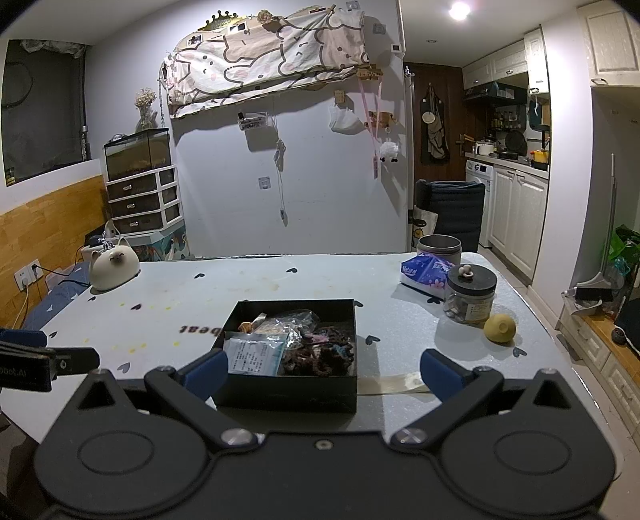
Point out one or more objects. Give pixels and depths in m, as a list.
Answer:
- yellow ball (500, 327): 0.441 m
- black box (292, 387): 0.342 m
- lidded jar (471, 293): 0.480 m

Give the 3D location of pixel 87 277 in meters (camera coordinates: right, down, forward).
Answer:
(-1.040, -0.002, 0.989)

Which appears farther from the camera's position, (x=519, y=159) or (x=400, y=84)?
(x=519, y=159)

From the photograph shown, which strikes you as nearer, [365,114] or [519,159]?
[365,114]

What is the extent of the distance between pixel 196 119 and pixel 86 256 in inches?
36.79

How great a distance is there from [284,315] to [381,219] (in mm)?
1029

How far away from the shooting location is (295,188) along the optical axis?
1372mm

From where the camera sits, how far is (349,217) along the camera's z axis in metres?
1.412

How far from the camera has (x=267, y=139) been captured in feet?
4.175

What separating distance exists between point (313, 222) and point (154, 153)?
34.18 inches

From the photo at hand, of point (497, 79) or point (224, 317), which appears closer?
point (224, 317)

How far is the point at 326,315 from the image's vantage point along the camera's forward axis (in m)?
0.504

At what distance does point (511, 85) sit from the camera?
2.027 metres

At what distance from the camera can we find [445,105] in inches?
112.07

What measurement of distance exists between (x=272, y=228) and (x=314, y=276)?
0.812 m

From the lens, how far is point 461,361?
427 mm

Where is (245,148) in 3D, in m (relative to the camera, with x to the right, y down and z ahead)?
(-0.389, -0.622, 1.297)

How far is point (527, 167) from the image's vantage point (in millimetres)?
1763
